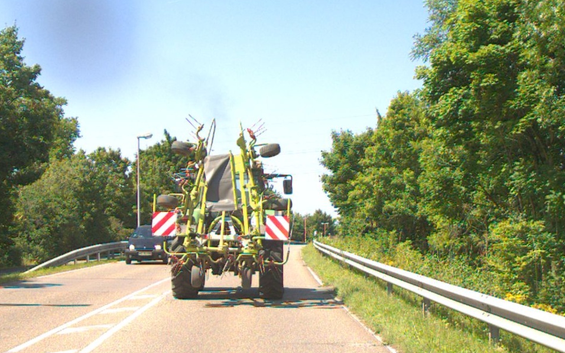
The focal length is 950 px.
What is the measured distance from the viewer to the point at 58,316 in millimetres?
15293

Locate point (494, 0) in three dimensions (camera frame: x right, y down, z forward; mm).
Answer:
(4677, -3704, 21448)

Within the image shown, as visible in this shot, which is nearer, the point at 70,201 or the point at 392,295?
the point at 392,295

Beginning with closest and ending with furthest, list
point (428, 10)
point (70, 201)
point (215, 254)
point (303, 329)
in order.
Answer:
point (303, 329) < point (215, 254) < point (428, 10) < point (70, 201)

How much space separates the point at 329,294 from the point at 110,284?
6.00 metres

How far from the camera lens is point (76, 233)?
56.2 meters

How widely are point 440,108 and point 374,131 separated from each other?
110 feet

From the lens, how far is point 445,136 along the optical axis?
78.6 ft

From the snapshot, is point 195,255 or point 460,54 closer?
point 195,255

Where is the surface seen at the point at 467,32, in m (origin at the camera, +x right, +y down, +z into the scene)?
(4.19, -3.12, 21.94)

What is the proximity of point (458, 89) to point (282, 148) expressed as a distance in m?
6.54

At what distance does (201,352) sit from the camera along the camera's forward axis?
11103 millimetres

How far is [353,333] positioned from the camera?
13225 millimetres

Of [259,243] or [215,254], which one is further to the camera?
[215,254]

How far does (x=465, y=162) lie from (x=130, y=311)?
10510 millimetres

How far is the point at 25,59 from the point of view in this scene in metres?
39.8

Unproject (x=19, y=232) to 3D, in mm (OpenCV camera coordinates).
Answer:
(-14738, 3030, 53039)

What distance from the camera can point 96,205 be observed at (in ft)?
197

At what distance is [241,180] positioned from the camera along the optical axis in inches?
697

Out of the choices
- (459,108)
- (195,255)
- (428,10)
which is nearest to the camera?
(195,255)

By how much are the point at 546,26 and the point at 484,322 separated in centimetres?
725

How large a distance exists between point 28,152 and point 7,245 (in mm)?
8245

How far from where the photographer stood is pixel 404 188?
49.3 meters
